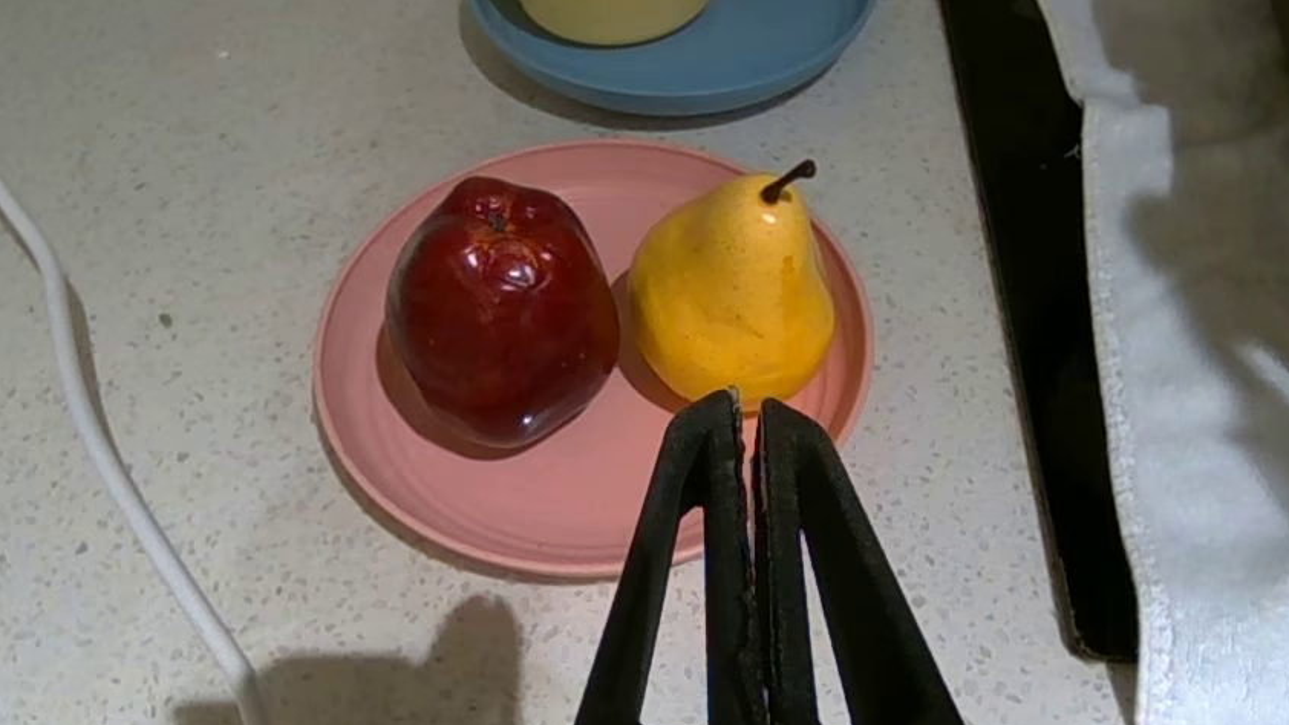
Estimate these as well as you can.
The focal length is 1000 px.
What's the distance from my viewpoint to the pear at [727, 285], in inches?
12.5 in
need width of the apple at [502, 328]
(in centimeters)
7.0 cm
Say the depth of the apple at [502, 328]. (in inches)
12.0 in
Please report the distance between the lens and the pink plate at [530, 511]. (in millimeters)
350 mm
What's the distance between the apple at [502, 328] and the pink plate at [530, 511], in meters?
0.074 m
